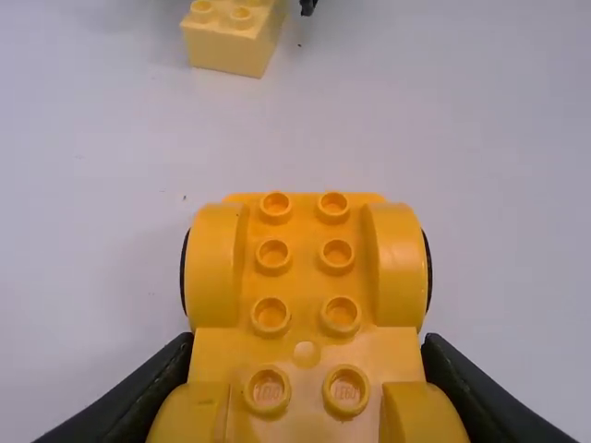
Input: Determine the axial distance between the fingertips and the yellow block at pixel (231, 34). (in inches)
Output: 3.6
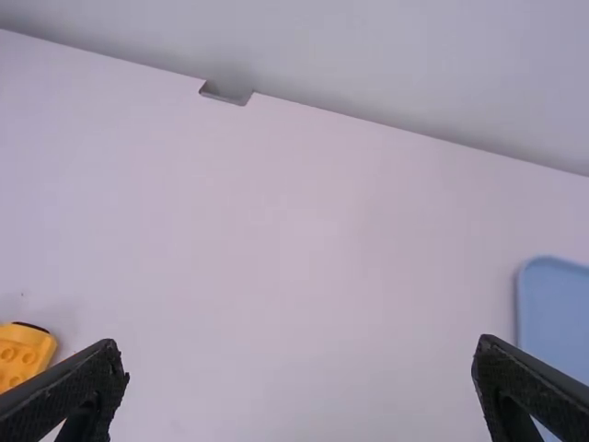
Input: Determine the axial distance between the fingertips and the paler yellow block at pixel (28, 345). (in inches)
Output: 4.8
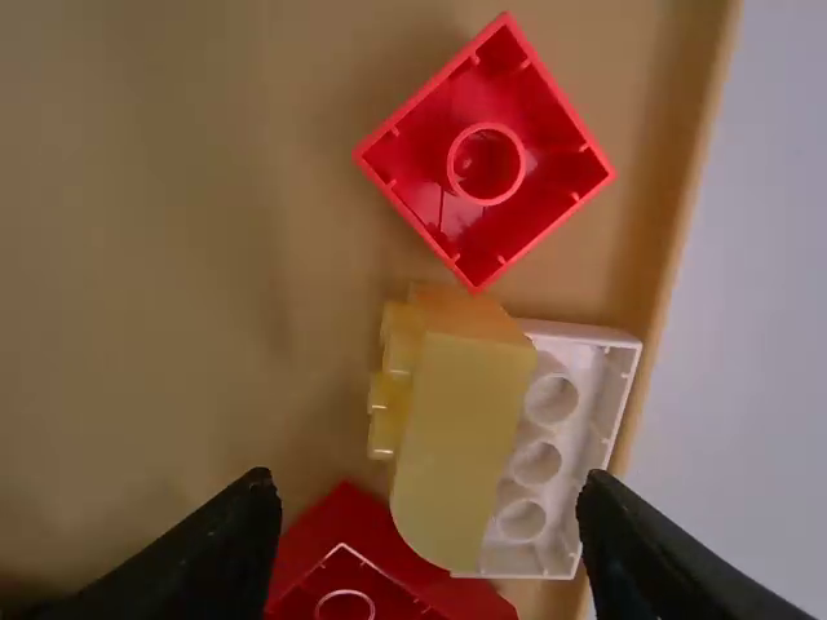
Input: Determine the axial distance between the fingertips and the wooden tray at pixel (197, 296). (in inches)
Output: 1.0
